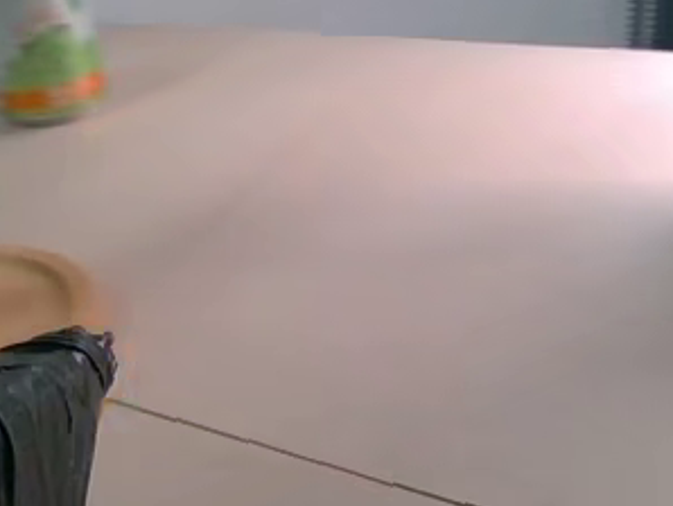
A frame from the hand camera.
I need the actual distance from the spot at pixel (299, 461) to the spot at pixel (254, 480), not the on-screen one.
13 millimeters
I need the actual distance from the spot at pixel (71, 46) to the spot at pixel (80, 414), not the on-screen one.
451 millimeters
I need the actual distance from the spot at pixel (362, 425) to the spot at pixel (48, 450), not the on-screen one.
174 millimeters
quick check: the spot at pixel (19, 25) or the spot at pixel (80, 414) closer to cam?
the spot at pixel (80, 414)
Let me know the depth of the spot at pixel (71, 46).
503 millimeters
Please verify whether the lens is less than 130 millimeters from the spot at pixel (254, 480). Return a boolean.
false
